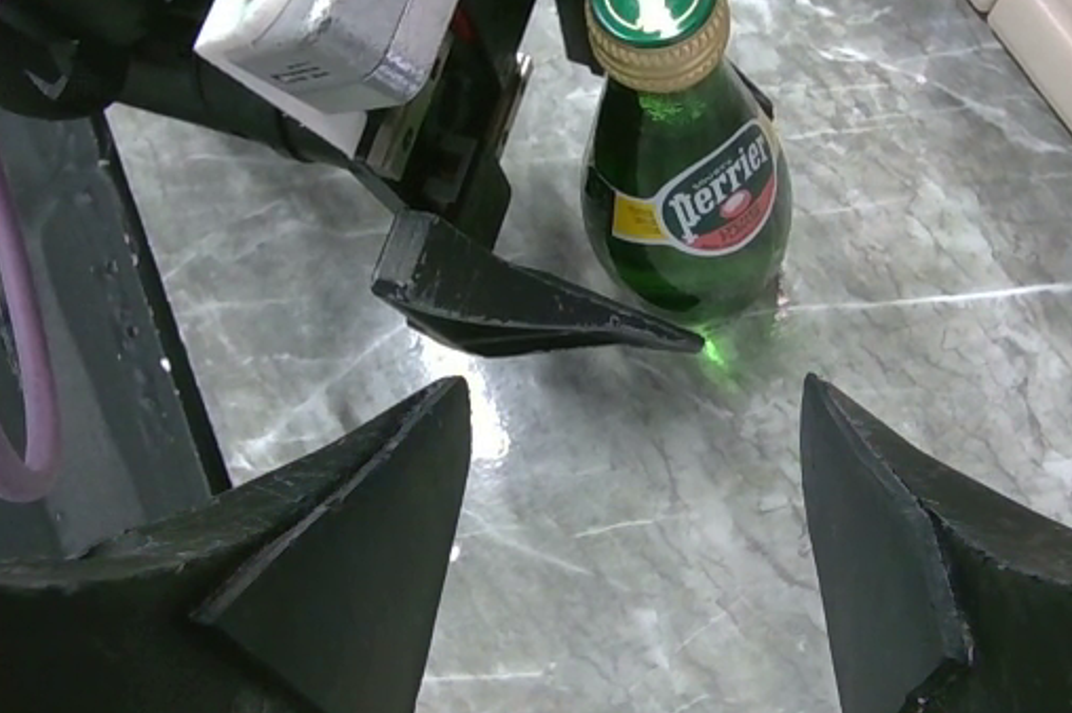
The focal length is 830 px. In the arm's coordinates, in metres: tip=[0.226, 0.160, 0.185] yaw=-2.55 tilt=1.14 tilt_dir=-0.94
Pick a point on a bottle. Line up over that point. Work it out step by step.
Bottle: at (688, 201)
Where the gripper would land: (694, 462)
Gap right in the image ≈ 0.007 m
Gap up in the image ≈ 0.058 m
Image right, in the arm's axes = (cos(yaw), sin(yaw)) = (cos(-2.55), sin(-2.55)) = (-0.830, -0.558)
Image up, in the arm's axes = (-sin(yaw), cos(yaw)) = (0.558, -0.830)
Move = gap right × image right + gap up × image up = 0.007 × (-0.830, -0.558) + 0.058 × (0.558, -0.830) = (0.027, -0.052) m
Goal = tip + move = (0.226, 0.160) + (0.027, -0.052) = (0.253, 0.108) m
Distance to move = √(0.027² + (-0.052)²) = 0.059 m
Lined up to begin with (within 0.02 m)? 0.059 ≥ 0.02, so no
